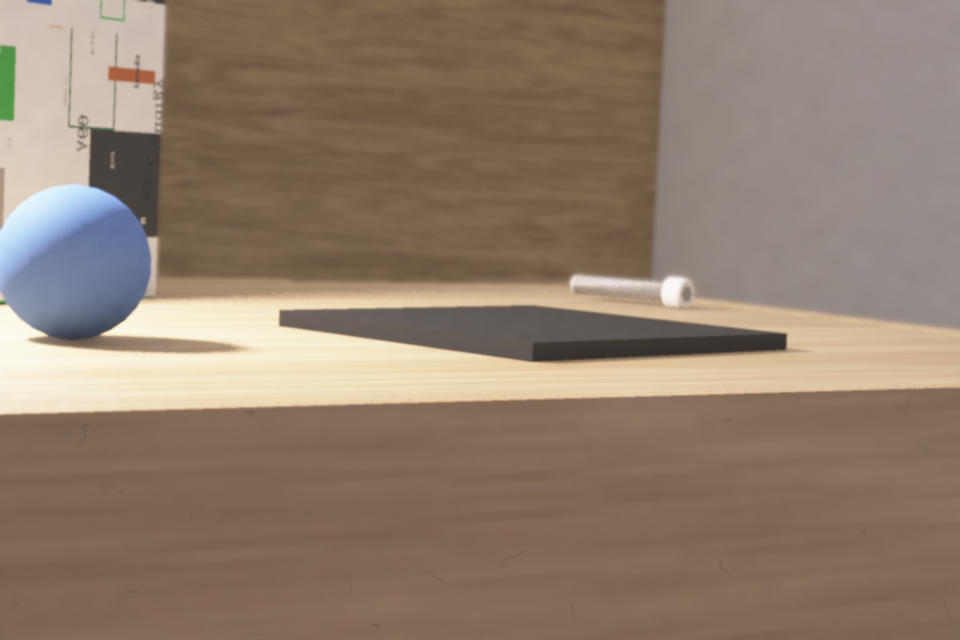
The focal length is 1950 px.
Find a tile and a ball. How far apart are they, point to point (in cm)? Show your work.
Tile: at (532, 332), depth ≈ 42.2 cm
Ball: at (73, 262), depth ≈ 38.4 cm
Offset across the image ≈ 9.2 cm
Depth offset = 42.2 - 38.4 = 3.8 cm
Total distance = √(offset across the image² + depth offset²) = √(9.2² + 3.8²) = 10.0 cm
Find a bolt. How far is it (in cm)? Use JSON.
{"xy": [666, 292], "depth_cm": 58.4}
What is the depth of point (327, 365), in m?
0.37
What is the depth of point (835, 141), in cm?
409.6
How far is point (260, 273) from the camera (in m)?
3.97
